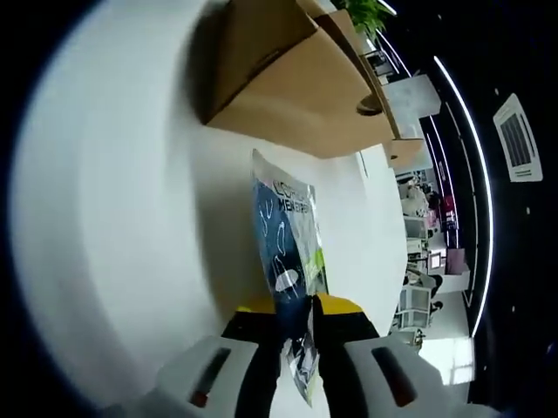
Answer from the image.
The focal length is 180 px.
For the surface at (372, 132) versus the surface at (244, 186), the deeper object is the surface at (372, 132).
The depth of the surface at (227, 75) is 0.085 meters.
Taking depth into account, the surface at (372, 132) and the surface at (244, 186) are 0.124 meters apart.
